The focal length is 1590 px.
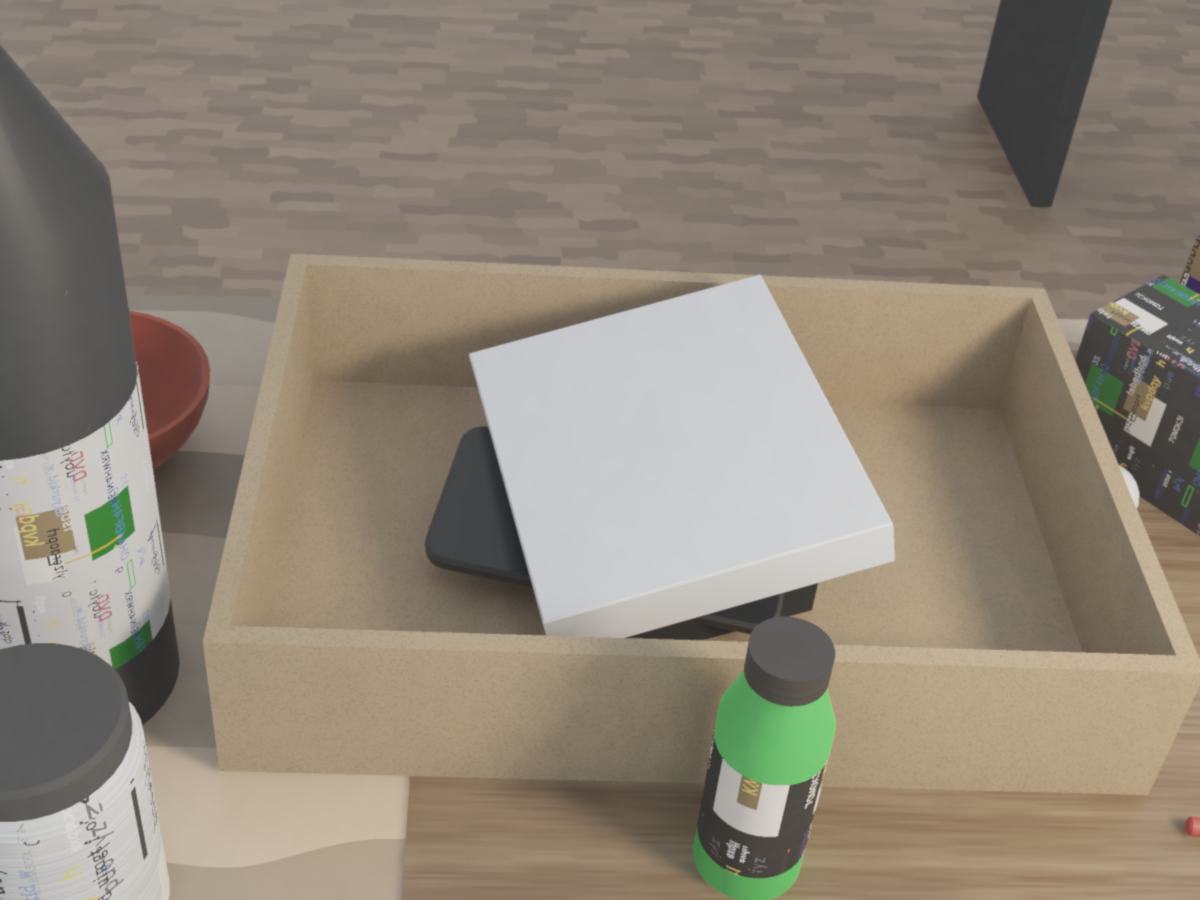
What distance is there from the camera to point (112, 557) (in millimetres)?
589

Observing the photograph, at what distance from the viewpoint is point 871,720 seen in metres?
0.624

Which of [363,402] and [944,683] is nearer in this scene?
[944,683]

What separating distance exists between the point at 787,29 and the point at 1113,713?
8.245 feet

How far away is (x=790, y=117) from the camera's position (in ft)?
8.883

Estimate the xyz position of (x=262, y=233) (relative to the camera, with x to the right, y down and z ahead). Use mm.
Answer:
(-492, -316, 2320)

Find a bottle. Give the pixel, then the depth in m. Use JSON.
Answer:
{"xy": [767, 762], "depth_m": 0.553}

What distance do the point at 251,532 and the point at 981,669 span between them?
0.955 feet

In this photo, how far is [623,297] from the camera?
31.34 inches

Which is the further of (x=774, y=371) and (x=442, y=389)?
(x=442, y=389)

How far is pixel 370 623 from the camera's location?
0.697 metres

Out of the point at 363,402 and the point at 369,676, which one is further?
the point at 363,402

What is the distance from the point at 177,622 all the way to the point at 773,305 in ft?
1.003

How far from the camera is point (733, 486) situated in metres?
0.662

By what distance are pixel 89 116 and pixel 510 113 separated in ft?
2.217

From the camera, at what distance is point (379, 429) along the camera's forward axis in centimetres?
79.9

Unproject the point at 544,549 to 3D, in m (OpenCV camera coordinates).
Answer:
(-0.023, 0.041, 0.653)

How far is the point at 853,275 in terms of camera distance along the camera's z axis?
2347mm
